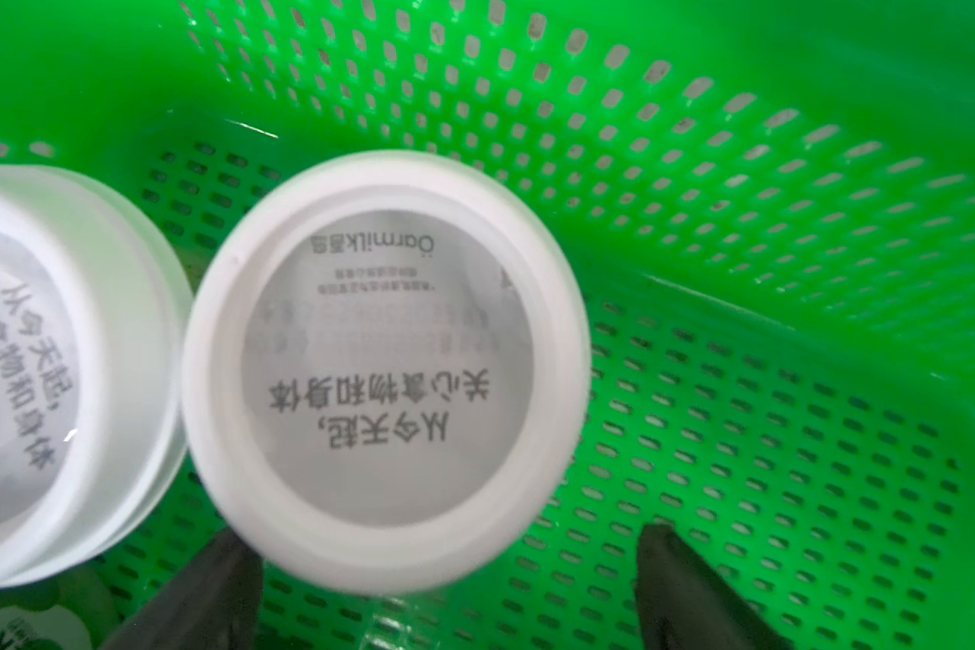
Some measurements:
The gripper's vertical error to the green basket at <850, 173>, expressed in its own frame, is 0.060 m up.
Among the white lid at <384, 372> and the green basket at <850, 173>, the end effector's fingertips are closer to the white lid.
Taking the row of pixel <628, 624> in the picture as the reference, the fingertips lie above it.
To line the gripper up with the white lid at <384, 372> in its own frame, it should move 0.012 m left and 0.031 m up.
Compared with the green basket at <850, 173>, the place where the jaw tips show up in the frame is lower.
